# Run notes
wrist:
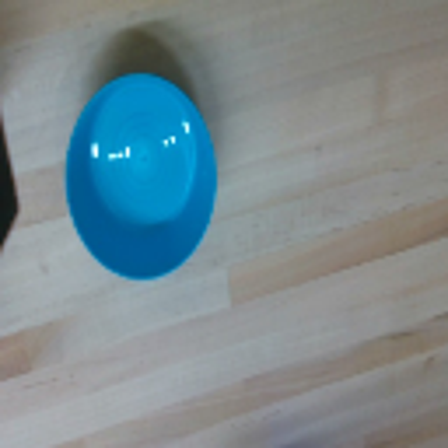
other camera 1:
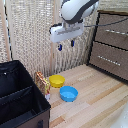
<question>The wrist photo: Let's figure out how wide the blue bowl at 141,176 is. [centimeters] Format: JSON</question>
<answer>{"estimate_cm": 11.8}</answer>
